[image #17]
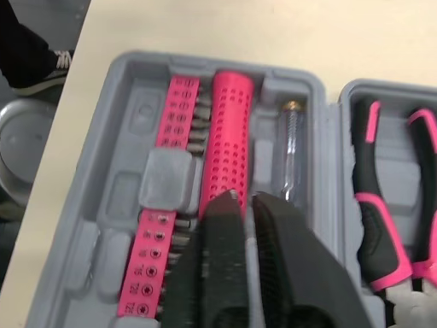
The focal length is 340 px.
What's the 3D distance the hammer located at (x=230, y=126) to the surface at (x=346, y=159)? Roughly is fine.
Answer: 6 cm.
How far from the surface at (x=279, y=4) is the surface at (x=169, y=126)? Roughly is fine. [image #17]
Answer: 13 cm.
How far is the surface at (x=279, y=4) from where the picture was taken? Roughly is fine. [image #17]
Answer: 24 cm.
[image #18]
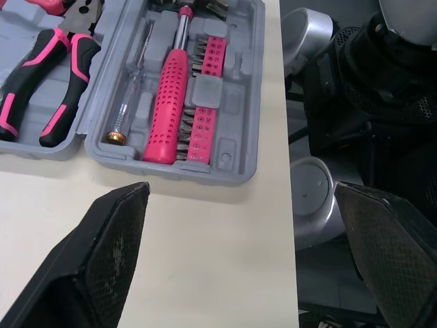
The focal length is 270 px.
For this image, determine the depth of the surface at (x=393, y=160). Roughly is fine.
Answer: 30 cm.
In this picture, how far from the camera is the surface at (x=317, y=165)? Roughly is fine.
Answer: 28 cm.
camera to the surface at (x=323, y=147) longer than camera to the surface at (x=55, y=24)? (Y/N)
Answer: Y.
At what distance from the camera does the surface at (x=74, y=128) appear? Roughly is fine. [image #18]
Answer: 18 cm.
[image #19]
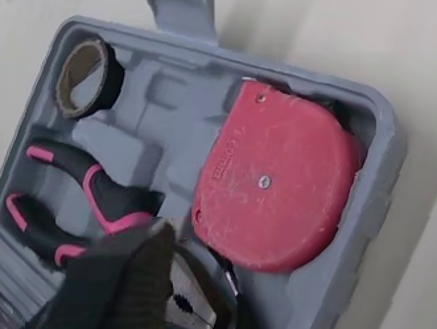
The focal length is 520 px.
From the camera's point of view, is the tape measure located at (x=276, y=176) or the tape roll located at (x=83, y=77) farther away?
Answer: The tape roll.
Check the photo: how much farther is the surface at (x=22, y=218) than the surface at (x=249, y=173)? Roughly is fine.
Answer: 9 cm.
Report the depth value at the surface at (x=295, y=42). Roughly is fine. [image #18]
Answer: 37 cm.
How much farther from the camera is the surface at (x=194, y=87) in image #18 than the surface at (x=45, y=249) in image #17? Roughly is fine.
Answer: 5 cm.
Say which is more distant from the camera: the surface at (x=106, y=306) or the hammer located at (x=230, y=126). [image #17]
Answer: The hammer located at (x=230, y=126).
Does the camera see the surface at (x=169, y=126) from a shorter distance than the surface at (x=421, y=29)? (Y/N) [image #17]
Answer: Y.
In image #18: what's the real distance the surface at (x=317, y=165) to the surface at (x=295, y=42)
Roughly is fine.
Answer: 20 cm.
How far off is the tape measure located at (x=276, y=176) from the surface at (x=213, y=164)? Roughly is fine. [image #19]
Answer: 3 cm.
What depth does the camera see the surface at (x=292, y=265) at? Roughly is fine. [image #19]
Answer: 15 cm.
